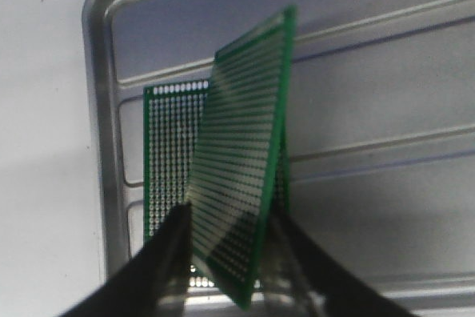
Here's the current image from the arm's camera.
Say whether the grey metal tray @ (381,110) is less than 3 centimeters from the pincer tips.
no
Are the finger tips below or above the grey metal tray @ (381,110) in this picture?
below
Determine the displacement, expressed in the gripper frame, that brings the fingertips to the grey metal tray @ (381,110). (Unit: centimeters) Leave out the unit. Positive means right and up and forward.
5.6, 2.5, 3.8
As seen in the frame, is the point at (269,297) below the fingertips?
yes
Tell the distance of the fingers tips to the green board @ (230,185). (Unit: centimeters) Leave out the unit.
1.4
